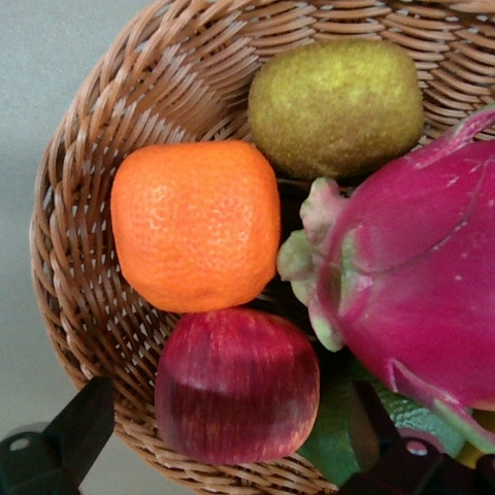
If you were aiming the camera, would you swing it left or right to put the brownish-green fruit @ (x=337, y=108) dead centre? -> right
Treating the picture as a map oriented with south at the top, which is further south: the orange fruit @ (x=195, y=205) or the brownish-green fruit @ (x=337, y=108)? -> the brownish-green fruit
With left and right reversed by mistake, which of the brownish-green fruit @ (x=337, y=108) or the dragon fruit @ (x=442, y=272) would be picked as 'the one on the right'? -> the brownish-green fruit
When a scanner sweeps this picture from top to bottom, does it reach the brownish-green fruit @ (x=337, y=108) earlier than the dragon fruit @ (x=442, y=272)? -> yes
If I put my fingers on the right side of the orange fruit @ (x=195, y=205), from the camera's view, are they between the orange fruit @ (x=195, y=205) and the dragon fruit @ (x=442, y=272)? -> yes
